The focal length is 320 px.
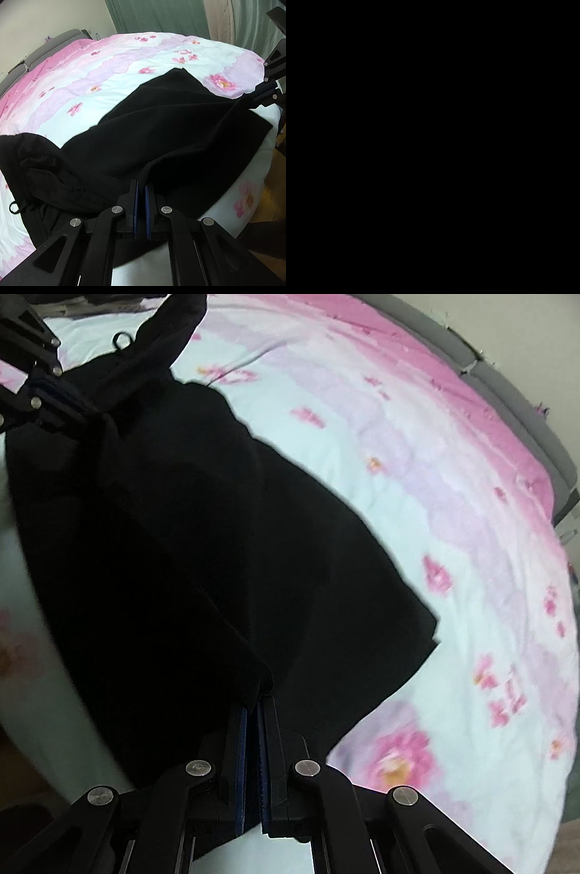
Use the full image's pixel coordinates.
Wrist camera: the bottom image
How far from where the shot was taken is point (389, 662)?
258 millimetres

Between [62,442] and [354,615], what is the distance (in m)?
0.285

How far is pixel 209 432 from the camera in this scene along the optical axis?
26.2 centimetres

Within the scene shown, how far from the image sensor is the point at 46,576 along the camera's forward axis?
6.43 inches

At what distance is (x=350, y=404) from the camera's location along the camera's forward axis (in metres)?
0.485

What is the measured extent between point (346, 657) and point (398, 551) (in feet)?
0.569

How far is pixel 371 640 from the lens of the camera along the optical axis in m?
0.254

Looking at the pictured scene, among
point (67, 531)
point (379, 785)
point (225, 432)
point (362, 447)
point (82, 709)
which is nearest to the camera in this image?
point (82, 709)

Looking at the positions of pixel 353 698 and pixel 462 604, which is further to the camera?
pixel 462 604

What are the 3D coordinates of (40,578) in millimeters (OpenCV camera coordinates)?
(-163, -8, 162)

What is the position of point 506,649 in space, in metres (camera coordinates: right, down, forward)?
(0.321, 0.084, 0.379)

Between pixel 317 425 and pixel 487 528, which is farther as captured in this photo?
pixel 487 528

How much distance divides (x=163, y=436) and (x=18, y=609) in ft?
0.596

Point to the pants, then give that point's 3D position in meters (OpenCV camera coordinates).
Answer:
[195, 552], at (-0.061, -0.021, 0.200)

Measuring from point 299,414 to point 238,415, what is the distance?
0.316 ft

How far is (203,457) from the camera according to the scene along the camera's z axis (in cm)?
24.2

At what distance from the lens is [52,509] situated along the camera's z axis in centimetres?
17.8

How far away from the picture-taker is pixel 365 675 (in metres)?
0.242
